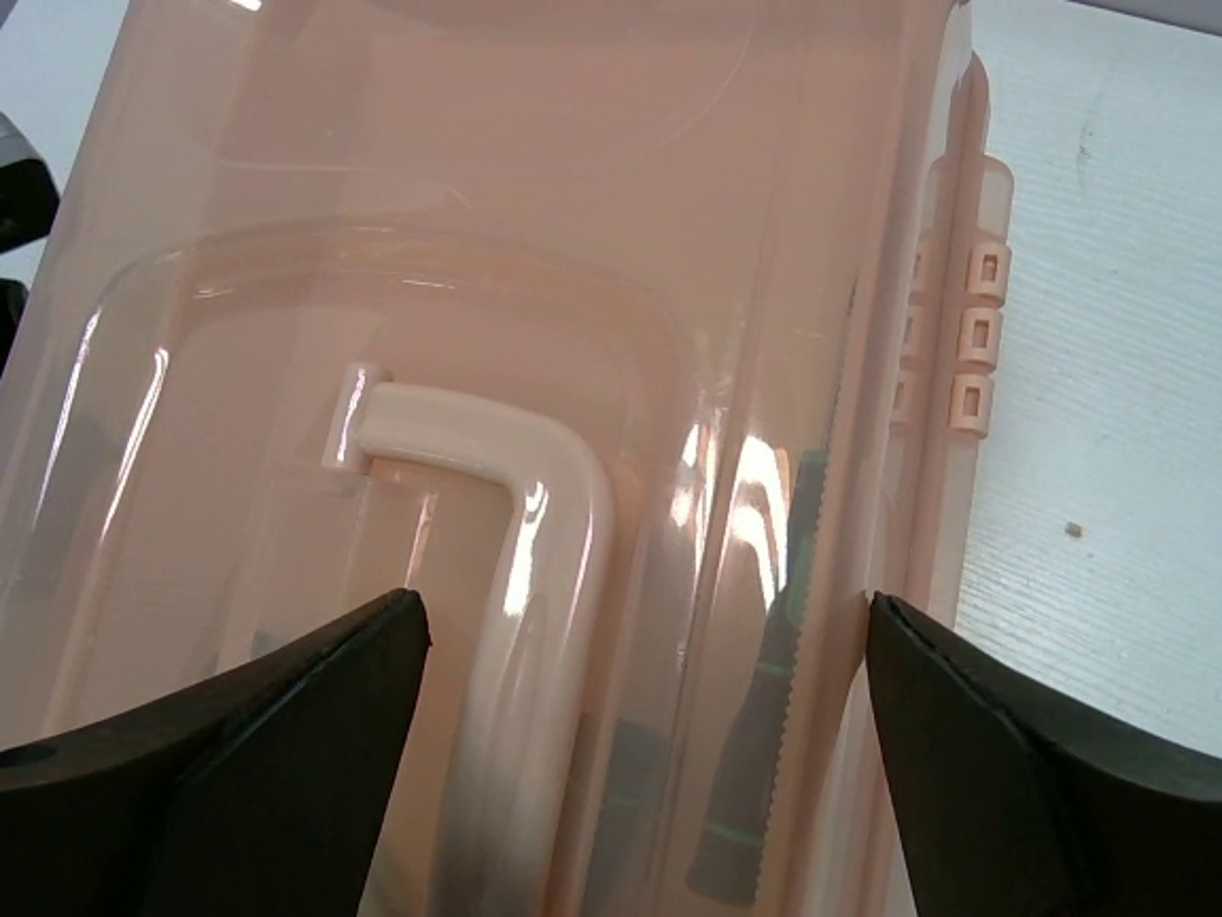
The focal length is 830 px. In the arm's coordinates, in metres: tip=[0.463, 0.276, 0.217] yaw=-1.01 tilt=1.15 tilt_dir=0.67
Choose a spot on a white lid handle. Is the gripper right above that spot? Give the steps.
White lid handle: pixel (535, 608)
Spot straight below the gripper: (783, 681)
Gap right in the image ≈ -0.016 m
Gap up in the image ≈ -0.001 m
Image right, in the arm's axes = (cos(yaw), sin(yaw)) = (cos(-1.01), sin(-1.01)) = (0.532, -0.847)
Image up, in the arm's axes = (-sin(yaw), cos(yaw)) = (0.847, 0.532)
Move = gap right × image right + gap up × image up = -0.016 × (0.532, -0.847) + (-0.001) × (0.847, 0.532) = (-0.009, 0.013) m
New position = tip + move = (0.463, 0.276) + (-0.009, 0.013) = (0.454, 0.289) m
Distance to move = √((-0.009)² + 0.013²) = 0.016 m
Lined up (within 0.02 m)? 0.016 < 0.02, so yes
